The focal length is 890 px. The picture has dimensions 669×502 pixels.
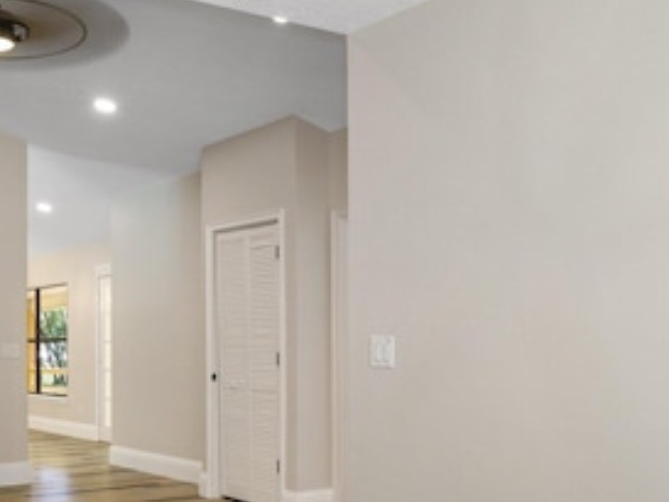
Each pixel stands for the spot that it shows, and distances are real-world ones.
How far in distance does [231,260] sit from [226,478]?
1655 millimetres

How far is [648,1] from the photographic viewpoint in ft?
9.46

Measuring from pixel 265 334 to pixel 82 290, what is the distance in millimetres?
5346

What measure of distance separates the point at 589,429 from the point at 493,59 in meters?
1.28

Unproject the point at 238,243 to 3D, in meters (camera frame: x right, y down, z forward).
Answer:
(-0.72, -0.05, 6.66)

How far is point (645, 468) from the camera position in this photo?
2.74 m

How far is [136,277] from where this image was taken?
8369 mm

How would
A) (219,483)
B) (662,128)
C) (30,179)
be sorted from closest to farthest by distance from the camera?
(662,128) < (219,483) < (30,179)

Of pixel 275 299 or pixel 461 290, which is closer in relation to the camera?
pixel 461 290

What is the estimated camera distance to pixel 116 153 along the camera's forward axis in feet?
24.4

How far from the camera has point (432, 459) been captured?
3327mm

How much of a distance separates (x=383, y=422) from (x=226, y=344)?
3336mm

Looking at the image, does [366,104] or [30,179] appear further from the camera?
[30,179]

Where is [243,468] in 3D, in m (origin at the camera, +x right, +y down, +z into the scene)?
(-0.66, 1.60, 6.44)

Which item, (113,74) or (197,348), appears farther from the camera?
(197,348)

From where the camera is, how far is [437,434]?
3321 millimetres

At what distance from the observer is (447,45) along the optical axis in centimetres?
342

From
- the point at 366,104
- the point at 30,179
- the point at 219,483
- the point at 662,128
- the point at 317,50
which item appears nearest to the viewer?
the point at 662,128

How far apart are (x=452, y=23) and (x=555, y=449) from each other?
1533 mm

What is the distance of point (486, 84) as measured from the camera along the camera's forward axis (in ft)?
10.8

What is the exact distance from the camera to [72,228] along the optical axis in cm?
1063

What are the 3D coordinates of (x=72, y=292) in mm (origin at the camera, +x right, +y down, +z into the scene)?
(-3366, 517, 11120)

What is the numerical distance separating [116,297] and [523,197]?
20.3 feet
